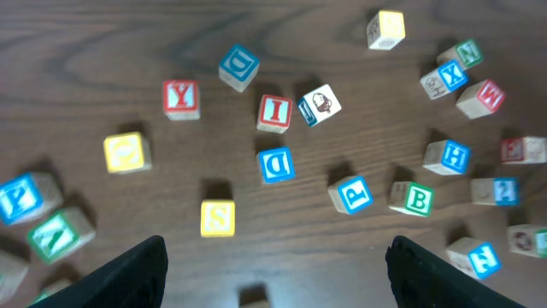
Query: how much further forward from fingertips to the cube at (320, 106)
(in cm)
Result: About 20.1 centimetres.
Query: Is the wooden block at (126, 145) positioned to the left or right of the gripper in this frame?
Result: Left.
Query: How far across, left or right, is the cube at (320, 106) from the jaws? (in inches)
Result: Right: 1.8 inches.
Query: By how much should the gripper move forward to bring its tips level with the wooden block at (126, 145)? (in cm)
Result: About 15.0 centimetres.
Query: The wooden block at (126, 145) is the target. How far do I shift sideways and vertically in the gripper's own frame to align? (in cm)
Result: Left: 13.1 centimetres / down: 2.8 centimetres.
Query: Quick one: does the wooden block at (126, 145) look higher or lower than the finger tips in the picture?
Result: Higher.
